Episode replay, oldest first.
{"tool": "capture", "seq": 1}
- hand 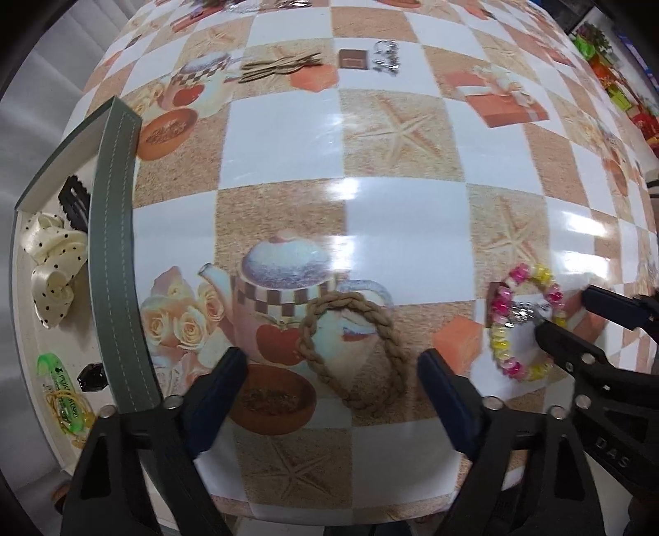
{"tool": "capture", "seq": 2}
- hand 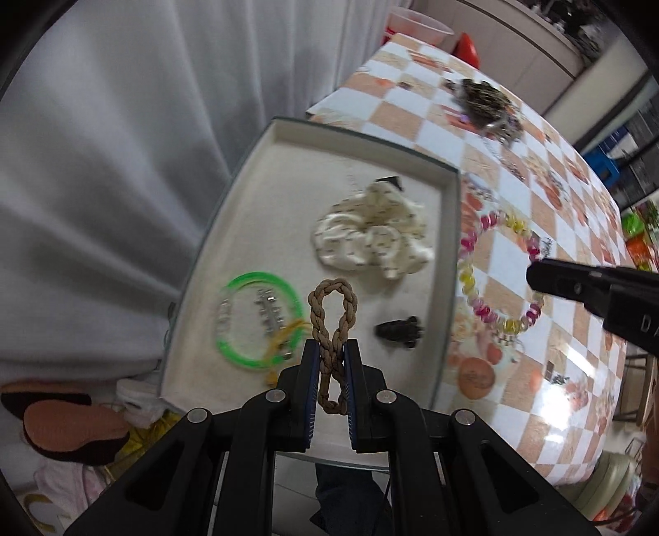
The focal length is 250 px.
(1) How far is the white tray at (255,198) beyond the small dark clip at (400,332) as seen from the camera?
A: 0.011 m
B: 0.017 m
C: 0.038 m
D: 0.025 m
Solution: C
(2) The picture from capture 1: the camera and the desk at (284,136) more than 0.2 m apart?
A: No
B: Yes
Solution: A
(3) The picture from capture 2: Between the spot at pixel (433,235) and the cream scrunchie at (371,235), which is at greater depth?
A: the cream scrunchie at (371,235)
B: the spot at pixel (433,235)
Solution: B
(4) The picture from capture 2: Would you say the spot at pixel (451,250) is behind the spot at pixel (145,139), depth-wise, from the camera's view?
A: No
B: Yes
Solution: A
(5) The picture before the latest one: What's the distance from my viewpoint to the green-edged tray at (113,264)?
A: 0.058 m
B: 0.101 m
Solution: B
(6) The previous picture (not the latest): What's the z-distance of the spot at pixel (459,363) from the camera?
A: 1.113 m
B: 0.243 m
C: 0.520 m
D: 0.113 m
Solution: D
